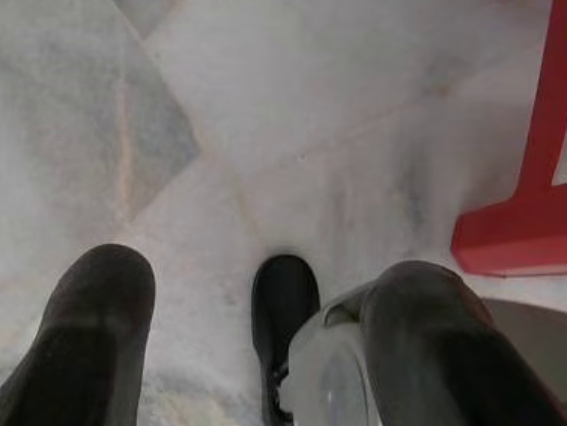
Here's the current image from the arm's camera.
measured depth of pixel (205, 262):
64.4 centimeters
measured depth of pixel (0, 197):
62.6 centimeters
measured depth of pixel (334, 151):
66.5 centimeters
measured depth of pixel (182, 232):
64.3 centimeters
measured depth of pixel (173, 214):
64.3 centimeters
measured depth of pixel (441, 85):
68.2 centimeters
